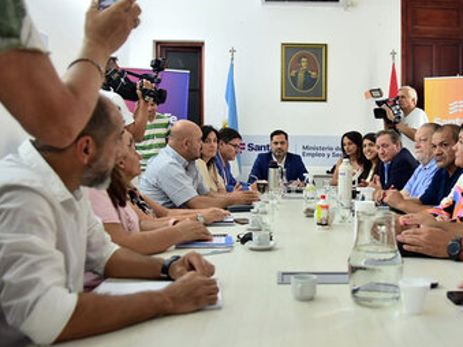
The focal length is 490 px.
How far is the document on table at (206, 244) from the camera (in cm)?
191.9
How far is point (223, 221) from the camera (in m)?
2.562
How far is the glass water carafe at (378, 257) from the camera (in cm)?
121.7
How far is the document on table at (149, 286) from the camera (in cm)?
133.3
